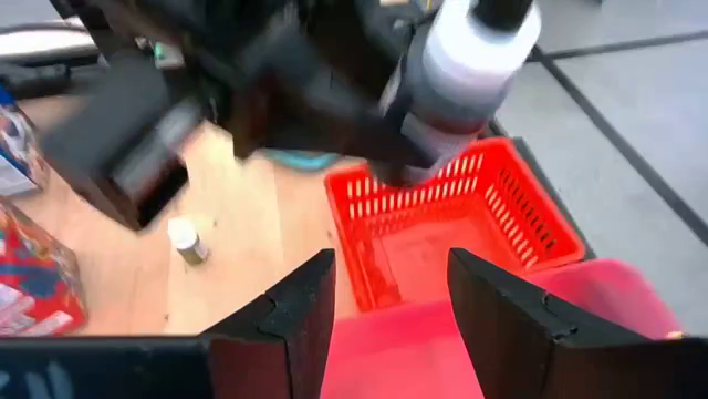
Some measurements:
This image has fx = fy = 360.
The camera's distance to the red tray located at [454, 223] comes out to 30.8 cm.
For the surface at [72, 142] versus the surface at [460, 176], the deeper object is the surface at [460, 176].
For the surface at [345, 242] versus the surface at [368, 326], closer to the camera is the surface at [368, 326].
The estimated depth of the surface at [295, 141] from the camera is 15.3 cm.
The range from the camera to the surface at [396, 68] is 15.1 cm.
The camera sees the surface at [542, 74] at a depth of 178.6 cm.
The straight-line distance between the red tray located at [454, 223] and the surface at [368, 326] is 13.6 cm.
